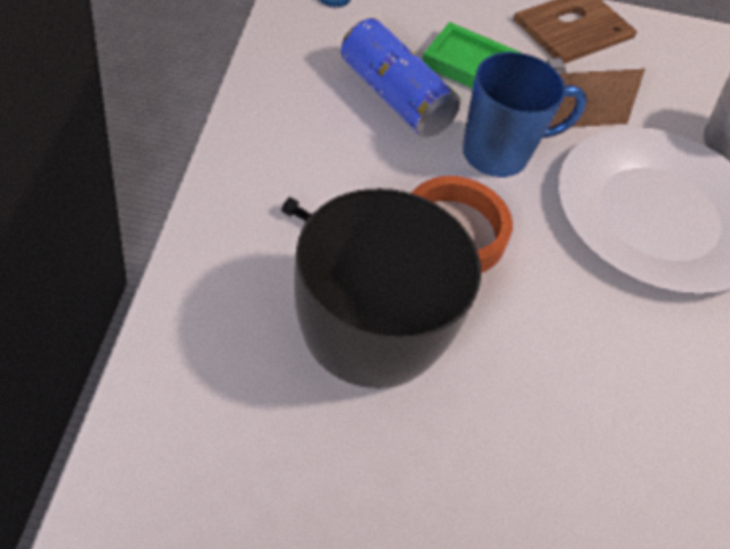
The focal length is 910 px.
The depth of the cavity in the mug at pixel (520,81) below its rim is 0.09 m.
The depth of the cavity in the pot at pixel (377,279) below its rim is 0.09 m.
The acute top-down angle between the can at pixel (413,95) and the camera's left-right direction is 53°.
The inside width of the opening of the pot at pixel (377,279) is 0.13 m.
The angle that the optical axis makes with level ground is 54°.
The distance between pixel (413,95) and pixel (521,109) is 0.11 m.
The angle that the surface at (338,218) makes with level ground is 88°.
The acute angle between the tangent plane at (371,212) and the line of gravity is 3°.
